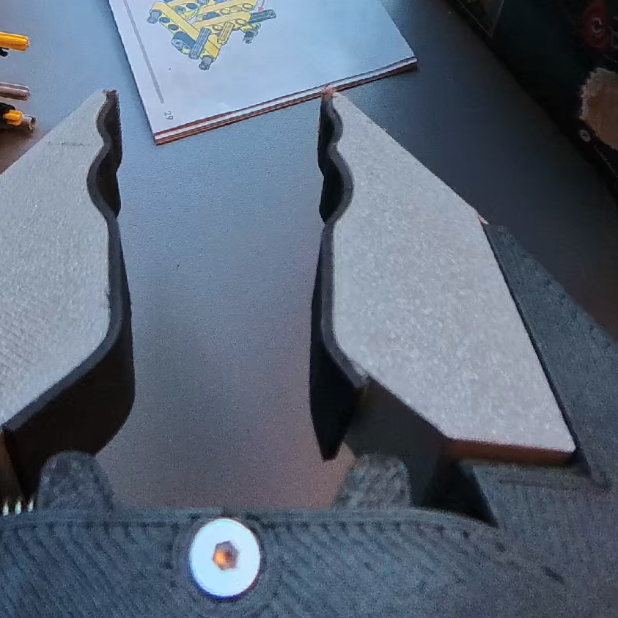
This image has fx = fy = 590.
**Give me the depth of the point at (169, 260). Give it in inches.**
7.0 inches

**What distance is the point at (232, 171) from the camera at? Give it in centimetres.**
19.0 centimetres

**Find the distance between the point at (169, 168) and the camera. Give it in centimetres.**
18.8 centimetres

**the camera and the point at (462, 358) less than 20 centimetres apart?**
yes

